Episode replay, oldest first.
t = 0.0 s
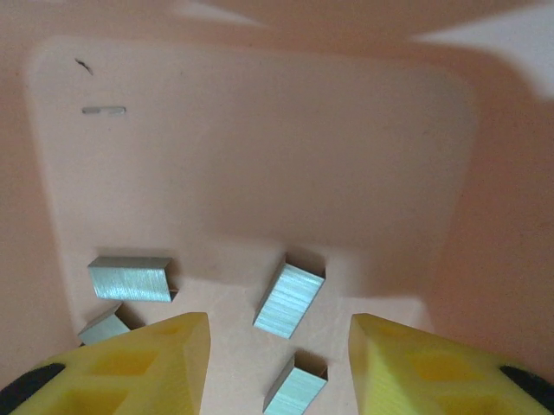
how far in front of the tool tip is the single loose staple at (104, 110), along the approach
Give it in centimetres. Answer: 2.3 cm.
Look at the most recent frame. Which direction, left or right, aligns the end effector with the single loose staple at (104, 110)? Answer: Left.
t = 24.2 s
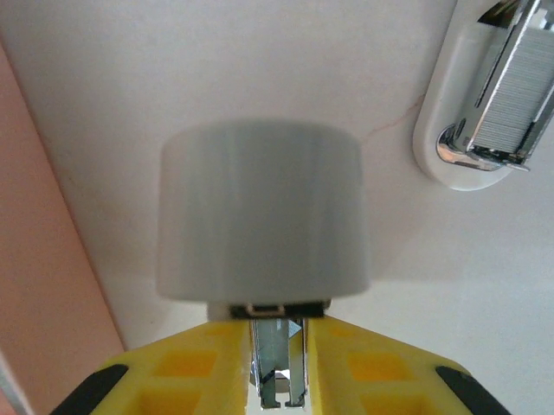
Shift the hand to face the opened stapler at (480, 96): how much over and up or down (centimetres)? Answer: Right 4.5 cm, up 6.0 cm.
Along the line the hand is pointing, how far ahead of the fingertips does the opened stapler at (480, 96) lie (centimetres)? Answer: 1.1 cm.
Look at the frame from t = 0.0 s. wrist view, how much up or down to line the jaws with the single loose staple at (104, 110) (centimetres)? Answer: Up 5.5 cm.
